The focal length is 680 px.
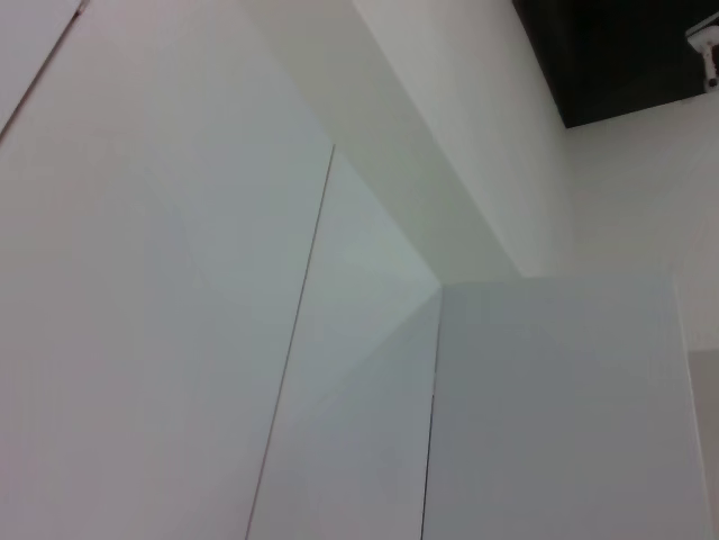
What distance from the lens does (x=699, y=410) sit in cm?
195.4

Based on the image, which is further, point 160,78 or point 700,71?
point 700,71

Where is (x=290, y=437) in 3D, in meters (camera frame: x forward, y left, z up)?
(0.793, 0.072, -0.189)

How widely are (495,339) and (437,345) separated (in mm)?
104

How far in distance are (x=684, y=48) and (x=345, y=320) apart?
7.167 feet

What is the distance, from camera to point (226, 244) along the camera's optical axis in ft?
2.468

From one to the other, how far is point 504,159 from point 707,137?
3.226 feet

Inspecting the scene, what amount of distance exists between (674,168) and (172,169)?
221.1 cm

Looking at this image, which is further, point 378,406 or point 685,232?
point 685,232

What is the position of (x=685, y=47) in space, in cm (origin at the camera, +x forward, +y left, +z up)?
(252.5, -121.8, 82.6)

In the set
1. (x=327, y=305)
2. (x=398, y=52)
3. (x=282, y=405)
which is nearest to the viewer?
(x=282, y=405)

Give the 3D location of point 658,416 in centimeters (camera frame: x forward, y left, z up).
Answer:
(100.2, -44.4, -20.8)

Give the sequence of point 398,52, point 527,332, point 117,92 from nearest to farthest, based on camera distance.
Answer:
1. point 117,92
2. point 527,332
3. point 398,52

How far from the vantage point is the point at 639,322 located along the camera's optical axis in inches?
43.52

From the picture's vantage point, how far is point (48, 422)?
1.732 feet

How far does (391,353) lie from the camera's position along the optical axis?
106.0cm

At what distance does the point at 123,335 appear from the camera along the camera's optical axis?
1.987ft

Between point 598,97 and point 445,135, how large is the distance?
1.417 m

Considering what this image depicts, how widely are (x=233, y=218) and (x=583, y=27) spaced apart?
2.250 meters

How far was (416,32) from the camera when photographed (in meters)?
1.526

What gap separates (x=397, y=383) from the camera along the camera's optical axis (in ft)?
3.470

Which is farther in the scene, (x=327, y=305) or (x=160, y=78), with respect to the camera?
(x=327, y=305)

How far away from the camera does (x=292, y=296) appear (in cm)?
84.8
